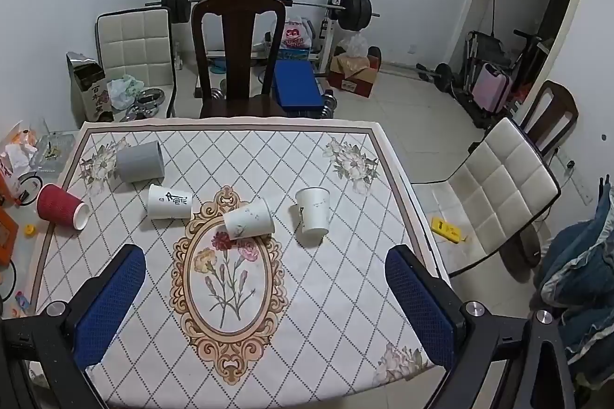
In a mirror-image copy of this picture, where would the white paper cup at [250, 221] be relative to the grey cup at [141, 162]: left or right? left
To grab the white paper cup at [250, 221] from the side while staying clear of the grey cup at [141, 162], approach from its left or right side, camera's view? right
